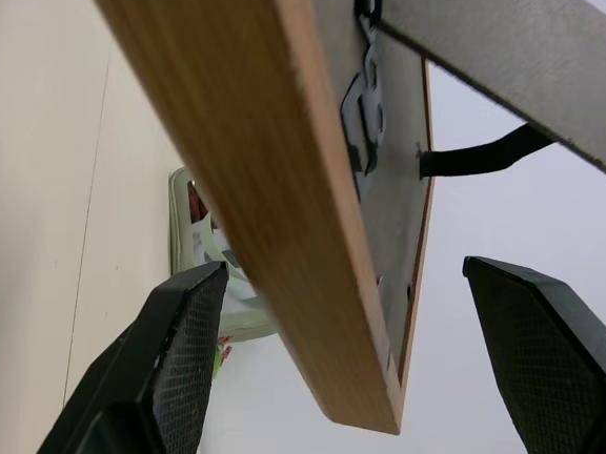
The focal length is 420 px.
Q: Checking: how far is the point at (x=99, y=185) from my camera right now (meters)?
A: 0.338 m.
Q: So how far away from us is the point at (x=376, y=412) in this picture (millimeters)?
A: 114 mm.
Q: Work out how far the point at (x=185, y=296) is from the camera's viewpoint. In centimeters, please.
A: 7.8 cm.
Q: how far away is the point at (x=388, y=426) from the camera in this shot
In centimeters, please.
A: 11.8 cm.
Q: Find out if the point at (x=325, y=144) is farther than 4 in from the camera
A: Nope.
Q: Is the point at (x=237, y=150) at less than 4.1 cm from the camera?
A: Nope.
